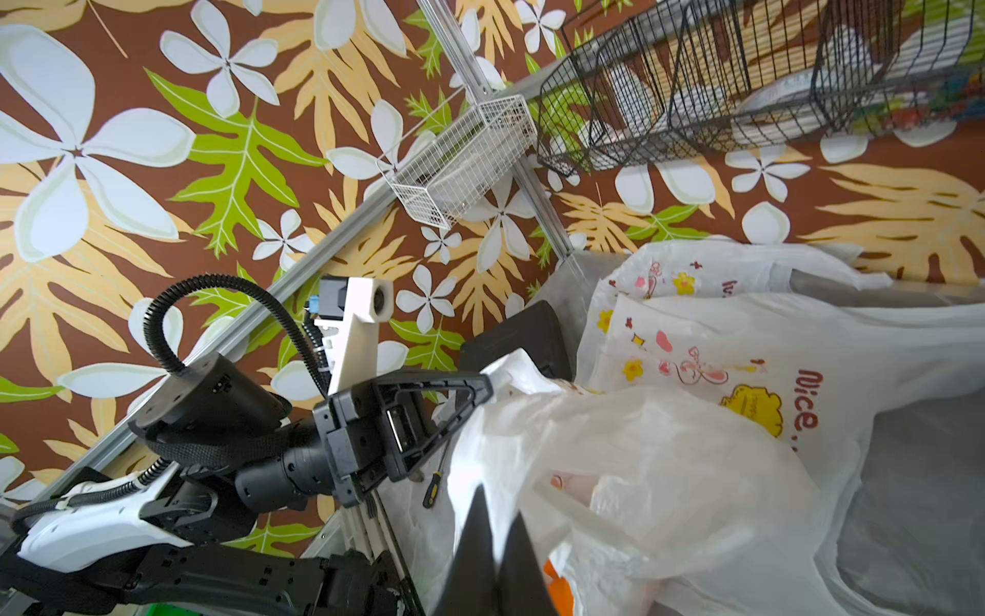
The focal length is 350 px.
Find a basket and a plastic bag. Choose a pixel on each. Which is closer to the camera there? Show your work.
Basket: pixel (453, 172), depth ~ 61.4 cm
Plastic bag: pixel (805, 364), depth ~ 39.6 cm
Compare the depths: 39.6 < 61.4
Closer to the camera: plastic bag
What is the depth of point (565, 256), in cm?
96.9
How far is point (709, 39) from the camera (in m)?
0.42
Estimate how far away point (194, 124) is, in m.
0.53
